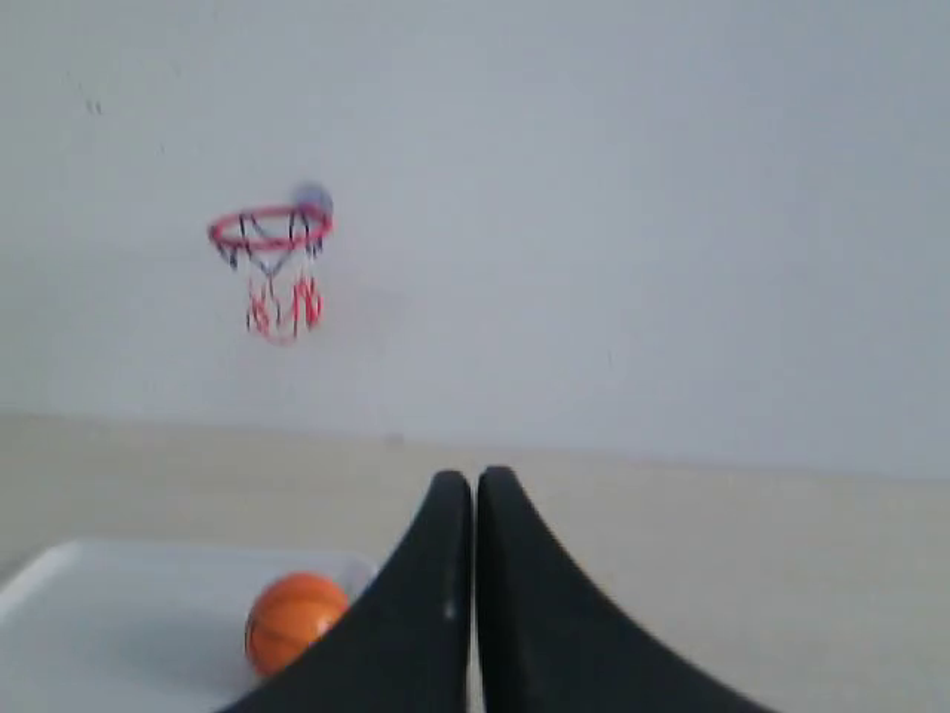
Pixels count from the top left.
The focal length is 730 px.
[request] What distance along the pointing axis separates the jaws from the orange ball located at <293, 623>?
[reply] 22.5 centimetres
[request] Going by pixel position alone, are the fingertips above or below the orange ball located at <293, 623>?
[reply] above
